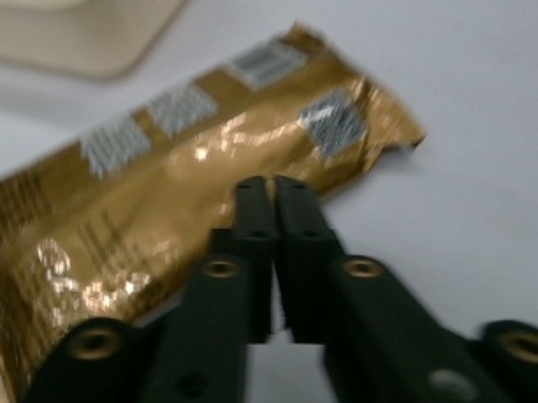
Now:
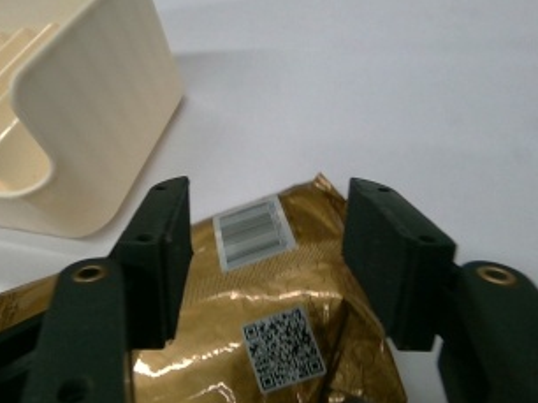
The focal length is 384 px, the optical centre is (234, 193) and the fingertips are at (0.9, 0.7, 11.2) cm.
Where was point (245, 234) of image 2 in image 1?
[261, 61]
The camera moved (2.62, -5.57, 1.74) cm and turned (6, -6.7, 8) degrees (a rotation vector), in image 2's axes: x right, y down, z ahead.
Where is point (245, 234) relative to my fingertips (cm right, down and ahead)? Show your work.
Same point in image 1: (261, 61)
Lens distortion: small
With the camera's turn undone = (261, 61) rotated by (-6, 6.7, -8) degrees = (289, 98)
Shift in y = 98 - 234 = -136 px
Pixels from centre = 98 - 193 = -95 px
Depth = (focal length · move down - pixels from centre · move ahead) / shift = (384 · (-5.57) - (-95) · 1.74) / (-136) = (-2138.88 - (-165.3)) / (-136) = -1973.58 / (-136) = 14.5 cm
Right of the camera = (x - centre x) · depth / focal length = (245 - 234) · 14.5 / 384 = 0.4 cm
Down from the camera = (y - centre y) · depth / focal length = (234 - 193) · 14.5 / 384 = 1.5 cm
From the fingertips = (right, down, depth) - fingertips = (0.4, 1.5, 14.5) - (0.9, 0.7, 11.2) = (-0.5, 0.8, 3.3) cm
Would closing now pinch that exact spot? no
